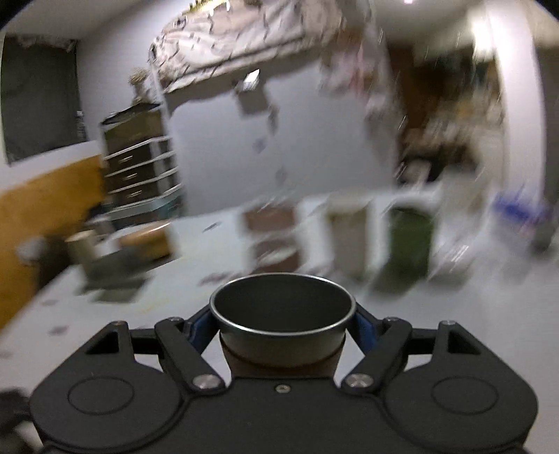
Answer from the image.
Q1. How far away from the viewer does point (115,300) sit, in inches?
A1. approximately 14.7 in

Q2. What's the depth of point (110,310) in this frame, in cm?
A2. approximately 35.0 cm

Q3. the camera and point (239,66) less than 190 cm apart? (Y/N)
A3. Y

